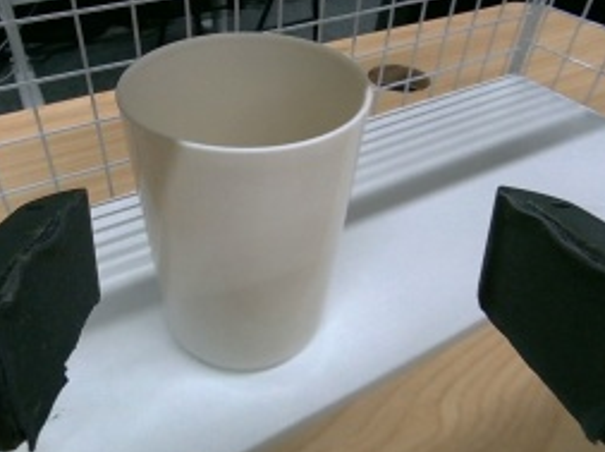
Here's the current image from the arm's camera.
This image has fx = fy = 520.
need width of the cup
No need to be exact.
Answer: ~64 mm
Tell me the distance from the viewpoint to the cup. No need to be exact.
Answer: ~188 mm
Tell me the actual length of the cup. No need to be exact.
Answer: ~118 mm
